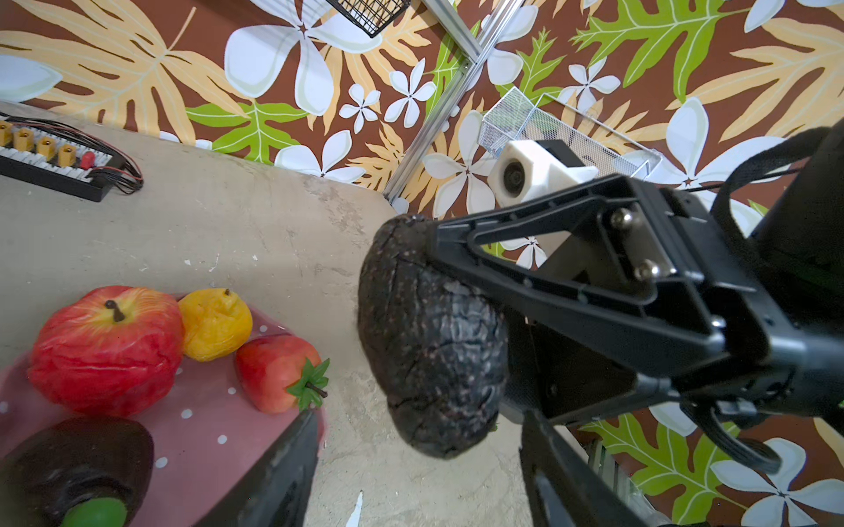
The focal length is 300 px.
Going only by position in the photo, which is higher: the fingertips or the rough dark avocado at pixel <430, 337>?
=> the rough dark avocado at pixel <430, 337>
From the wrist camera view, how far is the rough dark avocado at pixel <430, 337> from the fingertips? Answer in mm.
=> 31mm
